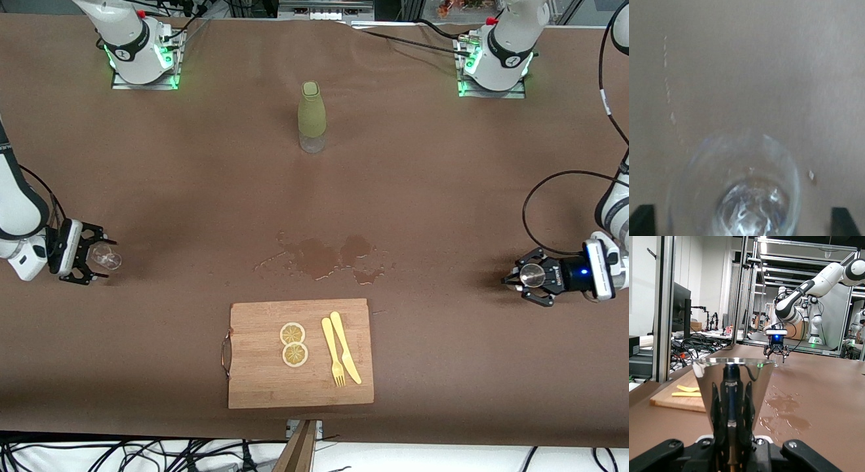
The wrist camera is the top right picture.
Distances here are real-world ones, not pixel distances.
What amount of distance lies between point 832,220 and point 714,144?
76 millimetres

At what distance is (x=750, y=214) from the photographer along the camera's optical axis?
168 mm

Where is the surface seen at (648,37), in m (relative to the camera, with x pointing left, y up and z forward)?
(0.069, 0.057, 0.221)

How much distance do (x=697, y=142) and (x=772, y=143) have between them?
0.044 metres

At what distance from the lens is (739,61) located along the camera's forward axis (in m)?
0.201

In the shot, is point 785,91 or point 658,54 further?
point 658,54

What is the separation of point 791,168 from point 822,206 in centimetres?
2.5

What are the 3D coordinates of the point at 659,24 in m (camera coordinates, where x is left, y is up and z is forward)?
(0.062, 0.066, 0.223)

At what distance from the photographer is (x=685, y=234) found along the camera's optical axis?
0.563ft

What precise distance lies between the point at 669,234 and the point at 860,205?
0.102 meters

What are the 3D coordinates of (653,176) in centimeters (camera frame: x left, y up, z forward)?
(5.3, -3.4, 18.6)

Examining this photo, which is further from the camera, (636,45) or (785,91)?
(636,45)

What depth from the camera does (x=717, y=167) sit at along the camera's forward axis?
18.0 cm

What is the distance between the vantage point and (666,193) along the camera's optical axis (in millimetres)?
181

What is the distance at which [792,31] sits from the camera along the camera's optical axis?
201mm

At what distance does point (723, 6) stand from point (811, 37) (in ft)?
0.219

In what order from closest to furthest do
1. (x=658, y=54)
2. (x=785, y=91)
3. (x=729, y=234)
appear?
(x=729, y=234) < (x=785, y=91) < (x=658, y=54)

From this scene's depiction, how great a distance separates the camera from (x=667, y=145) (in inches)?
7.50

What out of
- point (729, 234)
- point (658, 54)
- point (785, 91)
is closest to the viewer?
point (729, 234)

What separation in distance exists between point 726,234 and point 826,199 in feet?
0.180

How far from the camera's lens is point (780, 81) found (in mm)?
190

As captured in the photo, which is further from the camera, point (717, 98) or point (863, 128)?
point (717, 98)

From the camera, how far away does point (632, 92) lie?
0.208 metres
